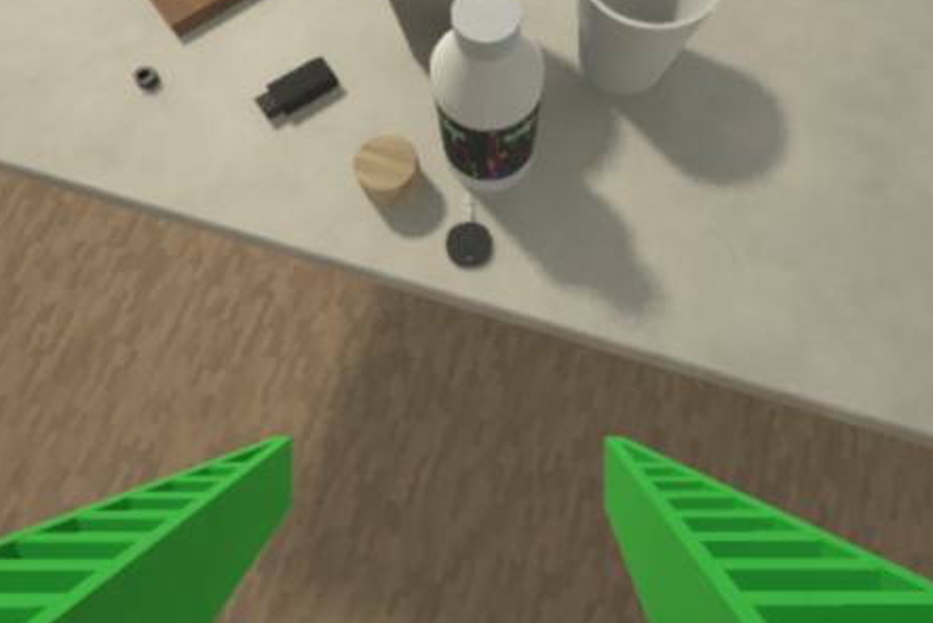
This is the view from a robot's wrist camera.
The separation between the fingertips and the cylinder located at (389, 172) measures 222 mm.
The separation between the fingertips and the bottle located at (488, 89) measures 181 mm.
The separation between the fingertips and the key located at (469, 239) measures 214 mm.
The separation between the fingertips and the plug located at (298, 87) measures 298 mm.
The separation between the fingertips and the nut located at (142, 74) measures 367 mm.
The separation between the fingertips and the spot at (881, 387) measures 291 mm.
